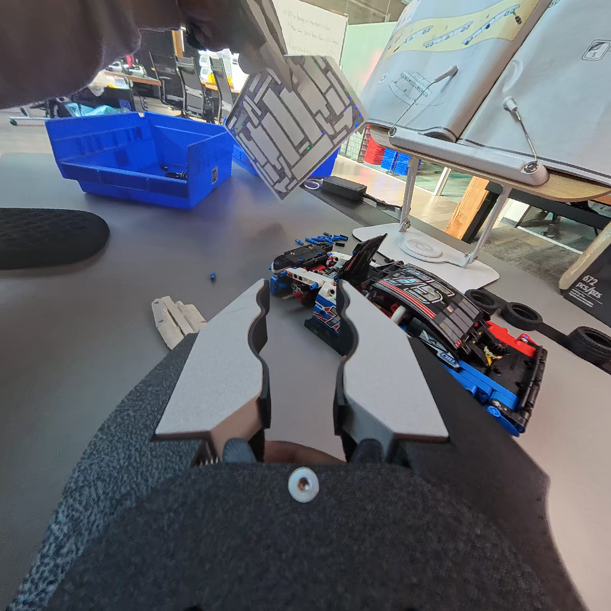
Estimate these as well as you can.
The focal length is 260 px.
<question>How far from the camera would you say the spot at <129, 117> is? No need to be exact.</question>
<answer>The z-distance from the camera to the spot at <129, 117> is 54cm.</answer>
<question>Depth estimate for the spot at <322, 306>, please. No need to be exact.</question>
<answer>The z-distance from the camera to the spot at <322, 306> is 26cm.</answer>
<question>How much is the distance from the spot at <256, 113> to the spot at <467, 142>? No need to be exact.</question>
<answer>Going straight from the spot at <256, 113> to the spot at <467, 142> covers 31cm.</answer>
